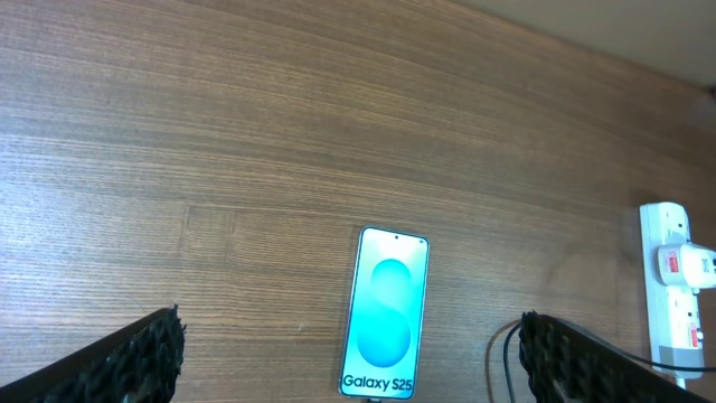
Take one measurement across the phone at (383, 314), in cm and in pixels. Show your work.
Actual size ≈ 6.9 cm
Opposite edges: (349, 309), (421, 320)
Size in the image = √((421 - 349)² + (320 - 309)²) = 73 px
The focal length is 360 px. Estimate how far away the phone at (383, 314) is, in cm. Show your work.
Distance from the camera = focal length · actual size / size in the image = 360 · 6.9 / 73 = 34.0 cm
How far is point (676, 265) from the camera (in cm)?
40.7
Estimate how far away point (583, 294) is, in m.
0.414
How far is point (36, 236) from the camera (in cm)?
26.3
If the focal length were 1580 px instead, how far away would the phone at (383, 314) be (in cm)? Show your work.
Distance from the camera = focal length · actual size / size in the image = 1580 · 6.9 / 73 = 149.3 cm
